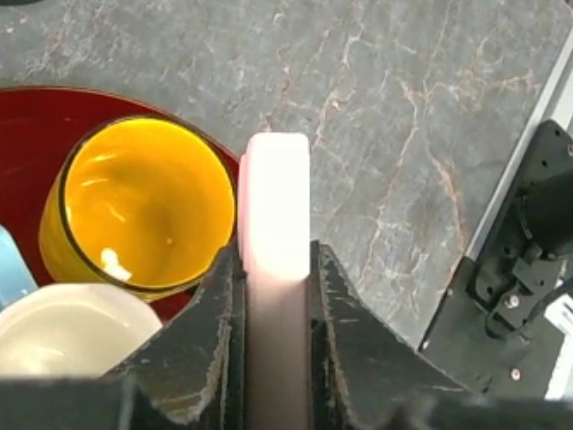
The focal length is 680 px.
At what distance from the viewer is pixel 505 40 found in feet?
2.025

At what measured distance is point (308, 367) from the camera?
114 millimetres

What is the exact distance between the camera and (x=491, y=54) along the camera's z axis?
0.603 metres

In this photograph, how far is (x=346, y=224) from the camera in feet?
1.577

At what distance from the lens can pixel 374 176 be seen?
0.504 metres

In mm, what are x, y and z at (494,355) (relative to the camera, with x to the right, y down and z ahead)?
(156, 105, 509)

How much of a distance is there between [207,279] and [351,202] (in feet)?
1.208

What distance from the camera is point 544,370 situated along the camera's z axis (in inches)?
20.79

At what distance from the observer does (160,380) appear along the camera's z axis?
8.2 cm

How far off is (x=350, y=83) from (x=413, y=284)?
0.524 ft

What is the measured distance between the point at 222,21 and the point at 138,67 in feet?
0.254

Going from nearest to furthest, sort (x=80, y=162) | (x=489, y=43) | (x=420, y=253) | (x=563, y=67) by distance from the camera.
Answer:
1. (x=80, y=162)
2. (x=420, y=253)
3. (x=489, y=43)
4. (x=563, y=67)

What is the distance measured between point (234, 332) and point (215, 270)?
2.9 cm

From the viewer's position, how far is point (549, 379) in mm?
528

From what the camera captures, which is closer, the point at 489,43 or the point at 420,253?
the point at 420,253

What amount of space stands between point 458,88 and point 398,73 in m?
0.064

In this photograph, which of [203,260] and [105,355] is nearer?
[105,355]

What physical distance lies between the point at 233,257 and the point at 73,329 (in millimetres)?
157

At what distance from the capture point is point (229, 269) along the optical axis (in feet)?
0.423

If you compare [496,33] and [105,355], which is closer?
[105,355]

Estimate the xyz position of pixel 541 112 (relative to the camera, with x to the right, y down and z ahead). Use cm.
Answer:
(23.4, -9.4, 61.4)

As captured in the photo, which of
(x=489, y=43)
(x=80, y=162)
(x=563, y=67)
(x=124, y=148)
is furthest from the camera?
(x=563, y=67)

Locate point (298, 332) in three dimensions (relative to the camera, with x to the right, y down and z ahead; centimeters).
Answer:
(0.2, 2.0, 11.7)
